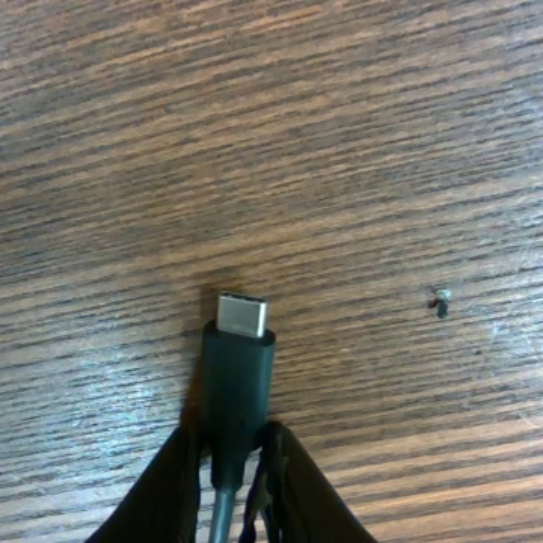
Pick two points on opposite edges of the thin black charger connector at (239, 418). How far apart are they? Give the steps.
True span ≈ 1.2 cm
Opposite edges: (199, 416), (265, 420)
Apparent span = √((265 - 199)² + (420 - 416)²) = 66 px
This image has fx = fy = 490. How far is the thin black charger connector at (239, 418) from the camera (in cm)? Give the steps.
Distance from the camera = focal length × true span / apparent span = 490 × 1.2 / 66 = 8.9 cm
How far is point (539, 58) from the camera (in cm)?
6.9
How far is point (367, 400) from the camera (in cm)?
9.2
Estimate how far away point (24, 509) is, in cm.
10.6
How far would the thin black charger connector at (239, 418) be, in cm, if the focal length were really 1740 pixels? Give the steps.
Distance from the camera = focal length × true span / apparent span = 1740 × 1.2 / 66 = 31.6 cm
